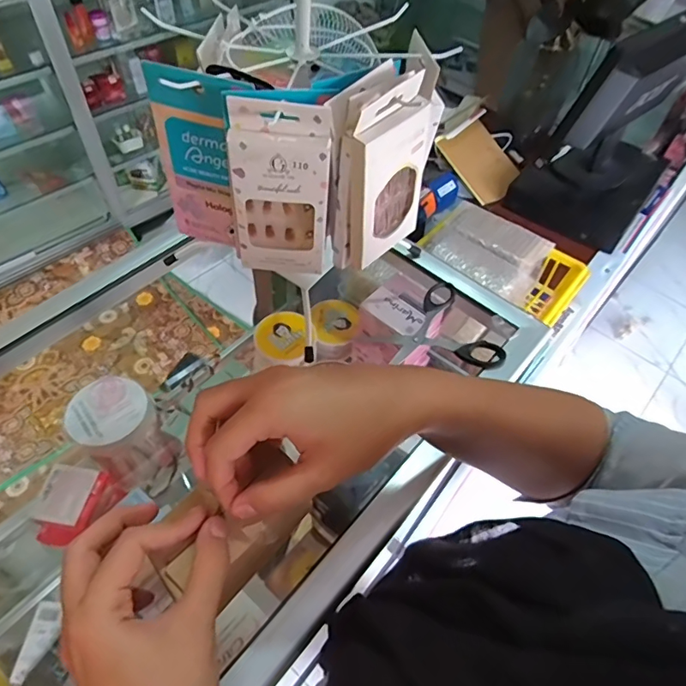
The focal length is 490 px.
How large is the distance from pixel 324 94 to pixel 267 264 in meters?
0.140

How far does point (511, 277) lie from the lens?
769 mm

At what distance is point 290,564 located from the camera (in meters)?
0.552

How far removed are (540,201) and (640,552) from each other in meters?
0.847

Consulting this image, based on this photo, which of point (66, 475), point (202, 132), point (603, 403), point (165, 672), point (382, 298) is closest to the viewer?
point (165, 672)

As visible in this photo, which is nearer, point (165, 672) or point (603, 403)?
point (165, 672)

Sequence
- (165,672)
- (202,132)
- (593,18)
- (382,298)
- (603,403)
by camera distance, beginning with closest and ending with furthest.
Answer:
(165,672) → (202,132) → (382,298) → (593,18) → (603,403)

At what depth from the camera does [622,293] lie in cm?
189.6

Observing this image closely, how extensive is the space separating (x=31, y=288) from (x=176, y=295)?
463 millimetres

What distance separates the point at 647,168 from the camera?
102.7 cm

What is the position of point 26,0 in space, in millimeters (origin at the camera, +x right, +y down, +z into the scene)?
(-839, -907, 1303)

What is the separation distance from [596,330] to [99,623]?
185.6 cm

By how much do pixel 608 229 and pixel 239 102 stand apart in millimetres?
819

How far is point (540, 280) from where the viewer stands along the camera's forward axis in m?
0.897

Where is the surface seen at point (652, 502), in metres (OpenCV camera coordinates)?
(0.168, 0.087, 0.268)

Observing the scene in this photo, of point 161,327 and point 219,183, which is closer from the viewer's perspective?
point 219,183

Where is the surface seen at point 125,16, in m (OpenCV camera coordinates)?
(-0.698, -1.047, 1.580)

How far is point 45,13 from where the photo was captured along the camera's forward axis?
1344 mm

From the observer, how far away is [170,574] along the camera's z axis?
285mm

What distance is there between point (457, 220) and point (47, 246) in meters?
1.526

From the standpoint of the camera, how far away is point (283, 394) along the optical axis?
10.71 inches

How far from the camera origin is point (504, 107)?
1.198m

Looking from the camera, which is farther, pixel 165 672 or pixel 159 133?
pixel 159 133
